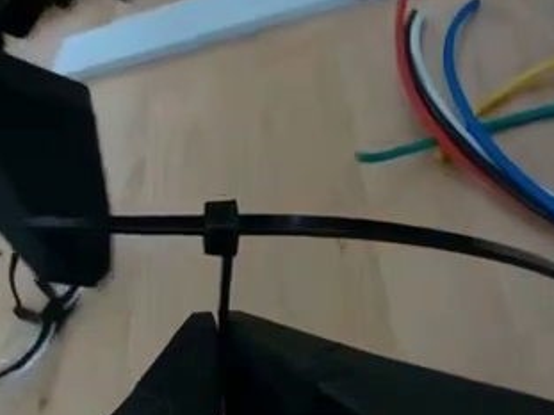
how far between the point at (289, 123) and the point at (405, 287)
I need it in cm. About 12.4 centimeters.
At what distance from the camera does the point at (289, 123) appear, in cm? About 33.7 centimeters.
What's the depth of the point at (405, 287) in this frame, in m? About 0.257 meters.
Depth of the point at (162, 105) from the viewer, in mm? About 390 millimeters.
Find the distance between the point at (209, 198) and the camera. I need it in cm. About 32.5 centimeters.
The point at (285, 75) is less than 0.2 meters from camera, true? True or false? False.
